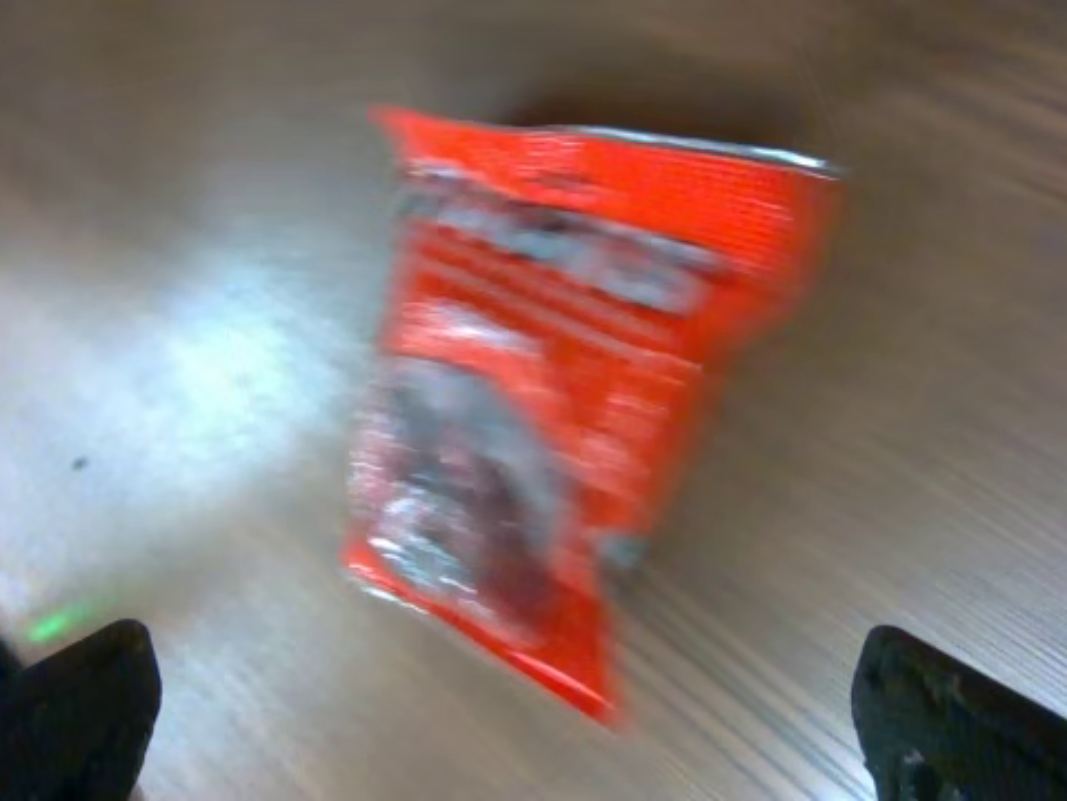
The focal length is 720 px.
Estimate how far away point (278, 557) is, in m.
0.304
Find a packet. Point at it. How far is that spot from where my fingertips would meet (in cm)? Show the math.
Where the fingertips would meet: pixel (501, 662), depth ≈ 9.5 cm
Packet: pixel (605, 245), depth ≈ 18.0 cm
Ahead = object depth - fingertip depth = 18.0 - 9.5 = 8.5 cm
Right of the fingertips ≈ 2.6 cm
Down from the fingertips ≈ -7.3 cm
Total distance = √(ahead² + right² + down²) = √(8.5² + 2.6² + (-7.3)²) = 11.5 cm
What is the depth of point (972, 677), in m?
0.076
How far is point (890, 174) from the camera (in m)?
0.165
